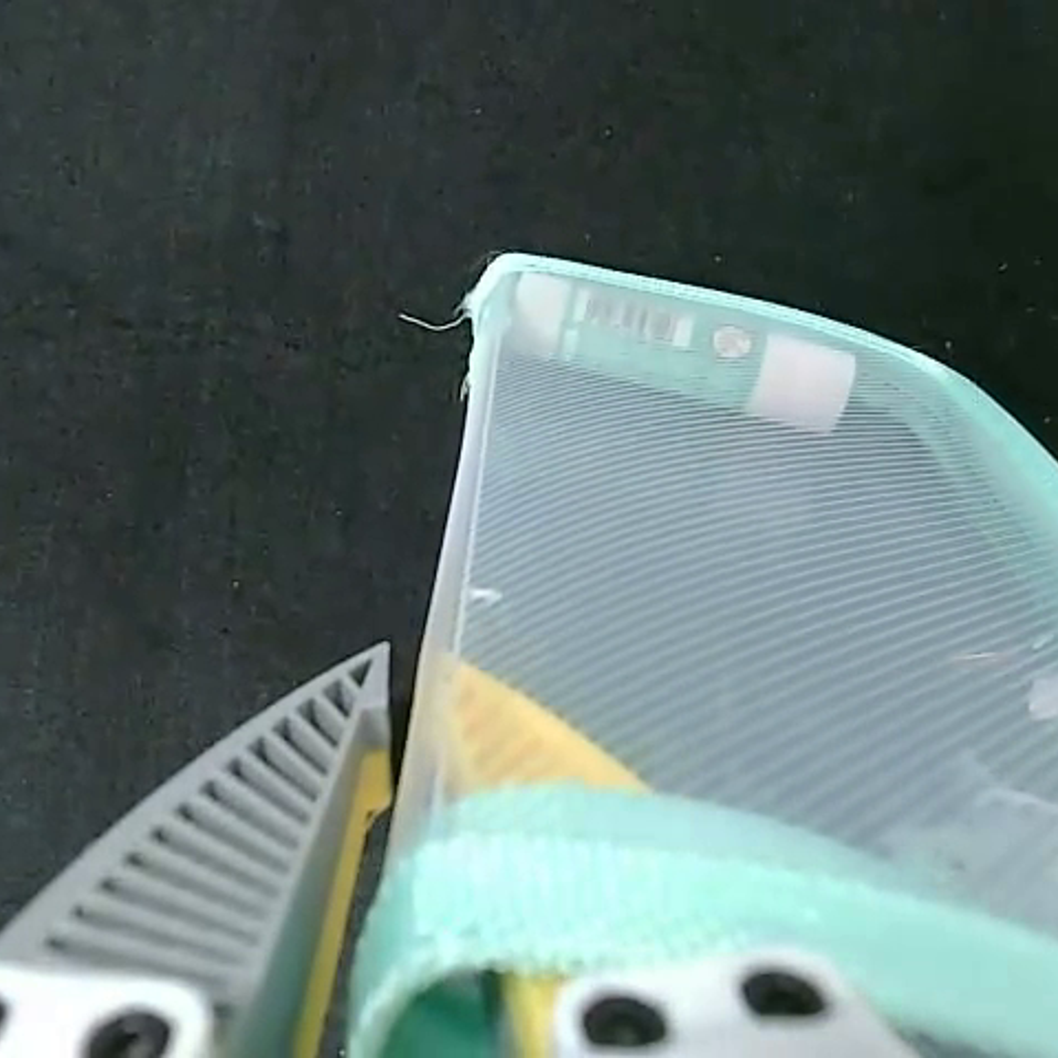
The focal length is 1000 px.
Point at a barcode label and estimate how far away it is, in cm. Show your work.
Pixel: (642, 320)
Opposite edges: (578, 303), (690, 335)
Apparent size = √((690 − 578)² + (335 − 303)²) = 116 px
Real size ≈ 2.6 cm
Distance from the camera = focal length × real size / apparent size = 1000 × 2.6 / 116 = 22.4 cm
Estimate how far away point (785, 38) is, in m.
0.228
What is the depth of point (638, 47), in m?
0.228
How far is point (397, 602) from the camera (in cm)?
24.4
